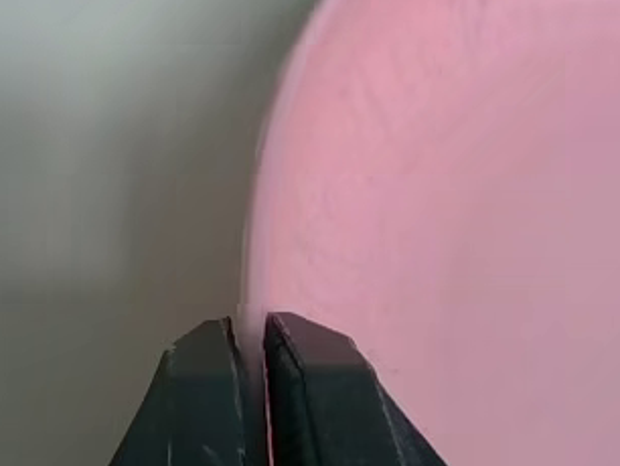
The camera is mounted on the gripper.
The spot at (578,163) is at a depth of 161 mm.
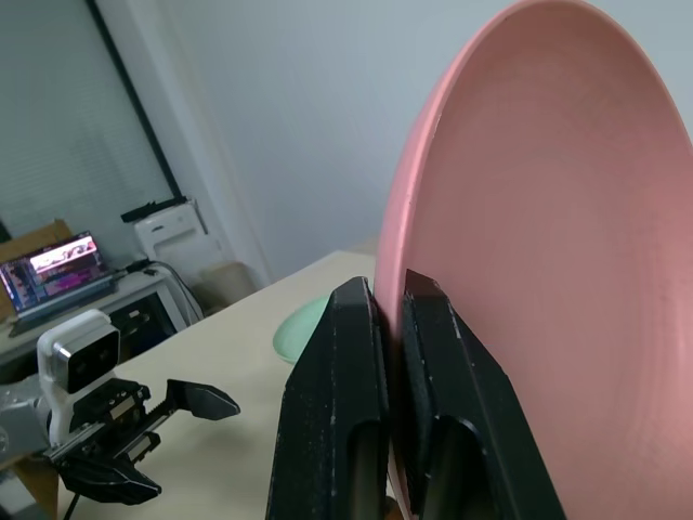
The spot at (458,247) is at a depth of 117 mm.
